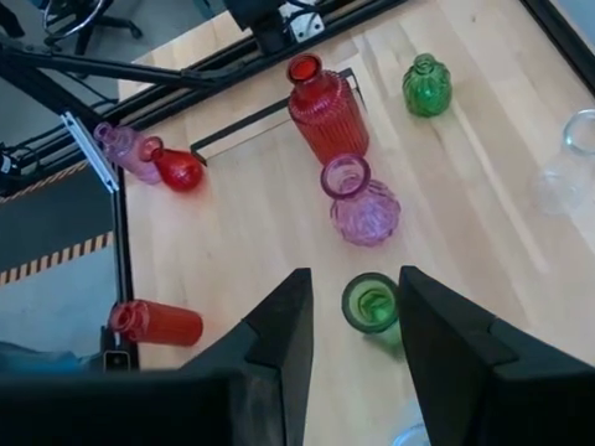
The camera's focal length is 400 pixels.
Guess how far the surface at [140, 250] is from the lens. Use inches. 26.5
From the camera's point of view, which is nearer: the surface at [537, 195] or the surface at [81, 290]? surface at [537, 195]
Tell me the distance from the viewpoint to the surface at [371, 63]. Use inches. 25.3
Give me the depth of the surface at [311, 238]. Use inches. 21.3
